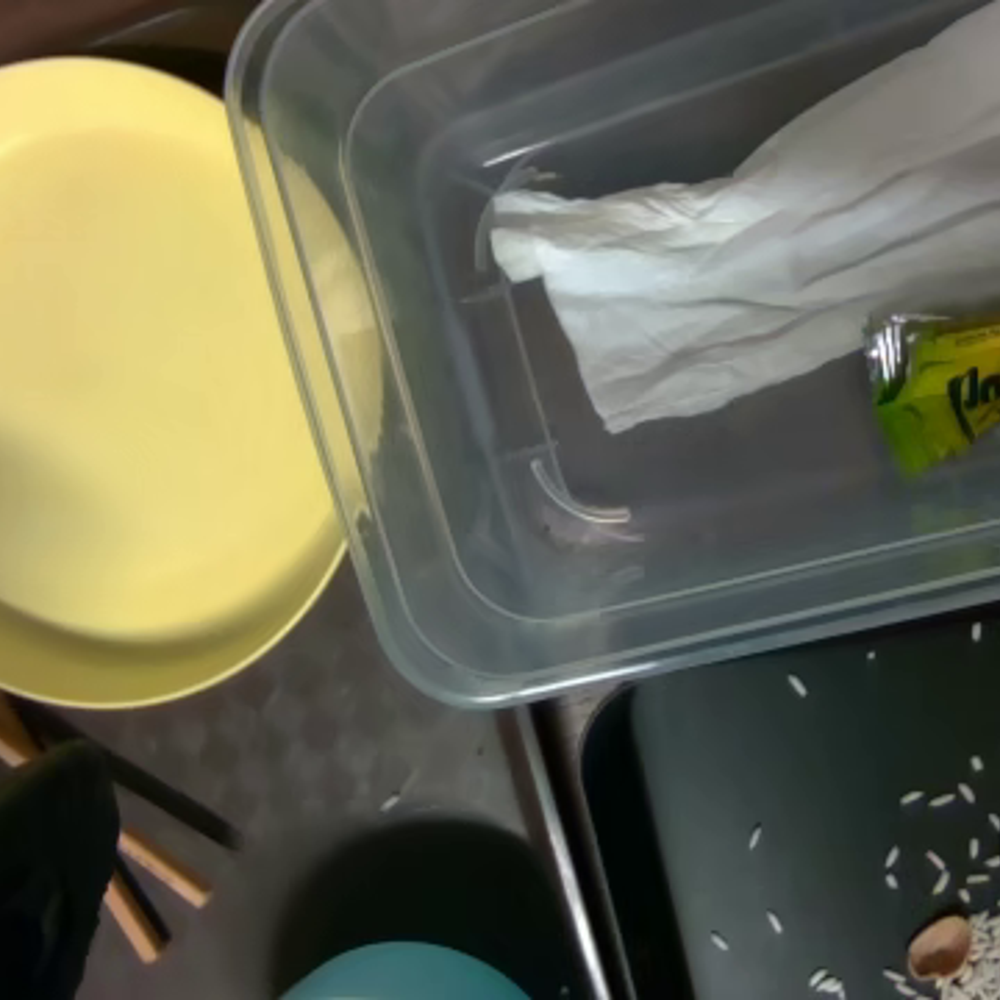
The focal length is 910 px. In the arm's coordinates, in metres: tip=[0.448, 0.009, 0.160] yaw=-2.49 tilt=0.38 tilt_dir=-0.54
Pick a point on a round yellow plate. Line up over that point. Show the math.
Round yellow plate: pixel (59, 440)
Going straight down, the gripper lands at: (604, 665)
Gap right in the picture ≈ -0.179 m
Gap up in the picture ≈ 0.039 m
Picture right, in the arm's axes = (cos(yaw), sin(yaw)) = (cos(-2.49), sin(-2.49)) = (-0.795, -0.606)
Picture up, in the arm's axes = (-sin(yaw), cos(yaw)) = (0.606, -0.795)
Move = gap right * picture right + gap up * picture up = -0.179 * (-0.795, -0.606) + 0.039 * (0.606, -0.795) = (0.166, 0.077) m
New position = tip + move = (0.448, 0.009) + (0.166, 0.077) = (0.614, 0.086) m
Length of the move = sqrt(0.166^2 + 0.077^2) = 0.183 m
Already lined up (within 0.02 m)? 0.183 >= 0.02, so no
